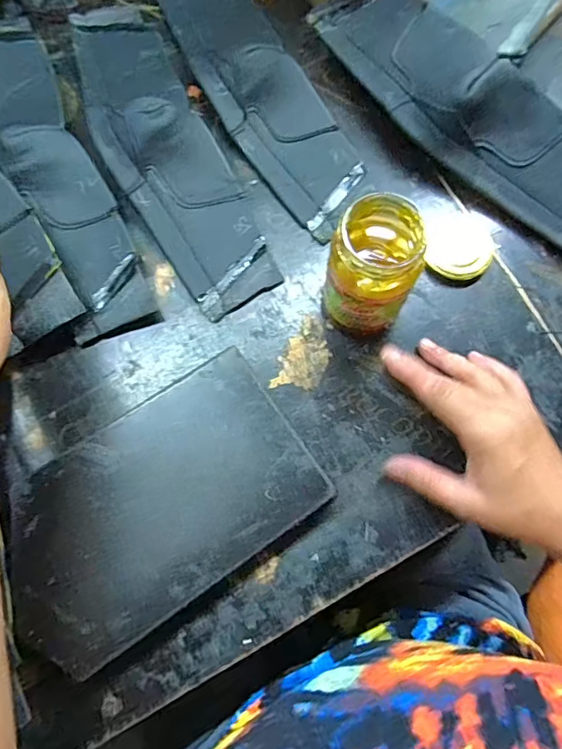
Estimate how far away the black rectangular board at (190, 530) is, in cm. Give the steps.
Endpoints: (16, 628), (294, 431)
Actual span ≈ 23.6 cm
Apparent span = √((294 − 16)² + (628 − 431)²) = 341 px
Focal length ≈ 500 px
Depth = focal length × actual span ÷ apparent span = 500 × 23.6 ÷ 341 = 34.6 cm
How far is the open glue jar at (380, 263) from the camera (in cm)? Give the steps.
Endpoints: (372, 193), (372, 334)
Actual span ≈ 9.9 cm
Apparent span = 334 − 193 = 141 px
Depth = focal length × actual span ÷ apparent span = 500 × 9.9 ÷ 141 = 35.1 cm
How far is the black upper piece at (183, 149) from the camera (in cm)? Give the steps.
Endpoints: (87, 13), (241, 305)
Actual span ≈ 27.5 cm
Apparent span = √((241 − 87)² + (305 − 13)²) = 330 px
Depth = focal length × actual span ÷ apparent span = 500 × 27.5 ÷ 330 = 41.7 cm
